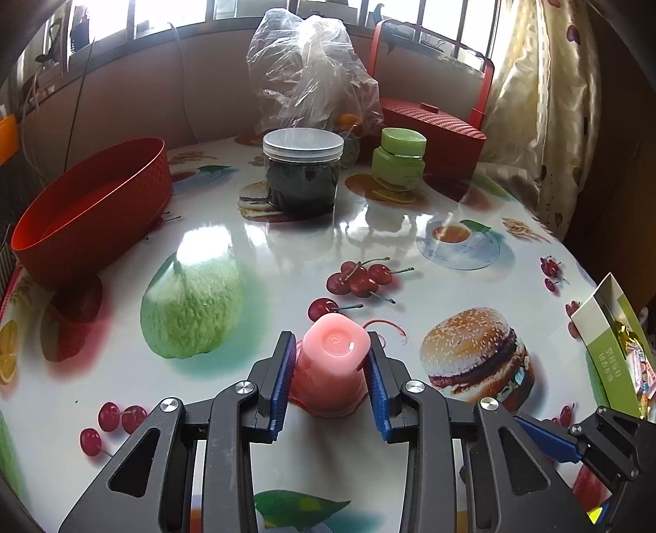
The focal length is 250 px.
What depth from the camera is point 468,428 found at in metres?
0.061

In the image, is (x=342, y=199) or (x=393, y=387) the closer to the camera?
(x=393, y=387)

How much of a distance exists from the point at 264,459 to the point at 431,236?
21.2 centimetres

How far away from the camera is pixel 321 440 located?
0.103m

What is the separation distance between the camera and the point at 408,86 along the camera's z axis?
40.3 centimetres

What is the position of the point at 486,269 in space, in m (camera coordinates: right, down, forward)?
(0.144, -0.006, 0.194)

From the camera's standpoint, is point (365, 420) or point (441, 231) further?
point (441, 231)

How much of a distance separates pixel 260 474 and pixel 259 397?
0.054 metres

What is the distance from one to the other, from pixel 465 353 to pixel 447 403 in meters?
0.086

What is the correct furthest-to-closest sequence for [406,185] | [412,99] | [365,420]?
1. [412,99]
2. [406,185]
3. [365,420]

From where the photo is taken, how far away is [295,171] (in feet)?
0.634

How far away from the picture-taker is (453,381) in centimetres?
12.6

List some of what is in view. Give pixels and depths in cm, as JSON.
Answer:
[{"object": "upturned pink plastic jelly cup", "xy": [333, 365], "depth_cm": 9.0}]

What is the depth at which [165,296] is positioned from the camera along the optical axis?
0.145 metres

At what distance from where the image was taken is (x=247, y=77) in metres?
0.300

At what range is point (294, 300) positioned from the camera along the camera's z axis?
155 millimetres

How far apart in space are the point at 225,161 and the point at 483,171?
593mm

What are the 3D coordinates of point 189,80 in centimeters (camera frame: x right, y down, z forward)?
(-21.8, -31.2, 26.8)
